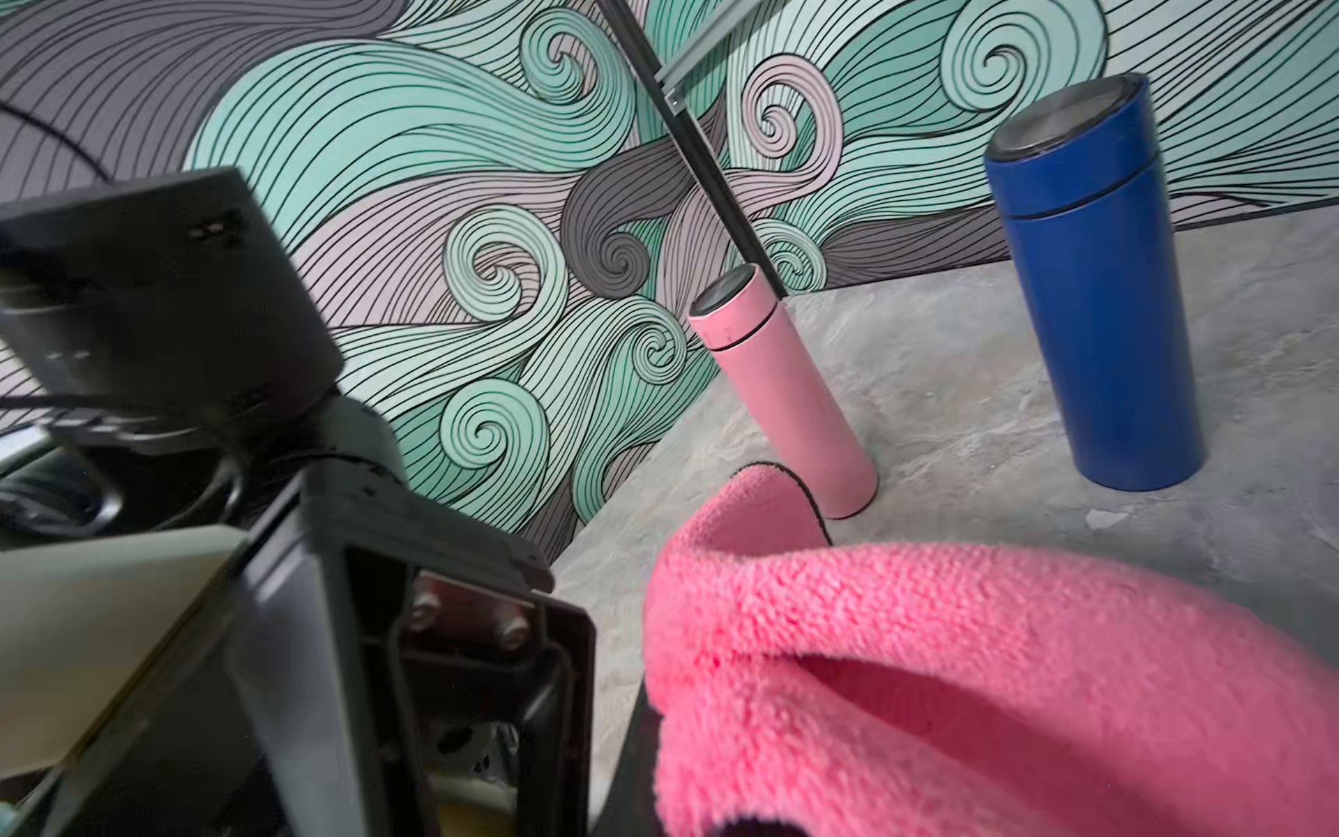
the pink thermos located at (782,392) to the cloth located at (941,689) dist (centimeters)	31.7
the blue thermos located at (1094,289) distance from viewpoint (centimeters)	23.8
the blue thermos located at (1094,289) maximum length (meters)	0.230
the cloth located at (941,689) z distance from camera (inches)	2.3
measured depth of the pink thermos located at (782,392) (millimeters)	367
